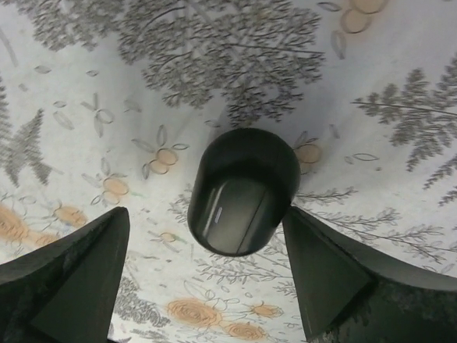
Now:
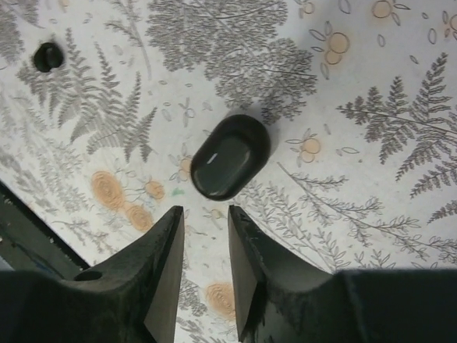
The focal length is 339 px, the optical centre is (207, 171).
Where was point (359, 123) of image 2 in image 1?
[384, 121]
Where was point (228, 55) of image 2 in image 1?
[160, 20]
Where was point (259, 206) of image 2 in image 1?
hidden
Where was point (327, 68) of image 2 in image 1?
[344, 40]
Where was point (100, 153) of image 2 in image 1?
out of view
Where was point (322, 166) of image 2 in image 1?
[322, 177]
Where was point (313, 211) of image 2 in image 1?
hidden
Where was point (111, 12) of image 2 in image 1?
out of view
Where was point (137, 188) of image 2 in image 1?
[43, 216]
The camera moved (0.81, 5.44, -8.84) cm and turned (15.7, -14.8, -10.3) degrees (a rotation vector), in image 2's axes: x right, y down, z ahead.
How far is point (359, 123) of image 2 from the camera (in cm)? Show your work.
Match in image 1: (384, 121)
Lens distortion: small
Corrected for the turn = (384, 121) rotated by (-15.7, 14.8, 10.3) degrees = (518, 263)
Parallax in x = 518 − 359 = 159 px
Pixels from centre = 518 − 207 = 311 px
Depth = (focal length × move right − pixels from centre × move ahead) ÷ parallax = (339 × 0.81 − 311 × (-8.84)) ÷ 159 = (274.59 − (-2749.24)) ÷ 159 = 3023.83 ÷ 159 = 19.0 cm
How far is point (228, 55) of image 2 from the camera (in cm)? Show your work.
Match in image 1: (160, 20)
Lens distortion: small
Corrected for the turn = (160, 20) rotated by (-15.7, 14.8, 10.3) degrees = (266, 123)
Parallax in y = 123 − 55 = 68 px
Pixels from centre = 123 − 171 = -48 px
Depth = (focal length × move down − pixels from centre × move ahead) ÷ parallax = (339 × 5.44 − (-48) × (-8.84)) ÷ 68 = (1844.16 − 424.32) ÷ 68 = 1419.84 ÷ 68 = 20.9 cm
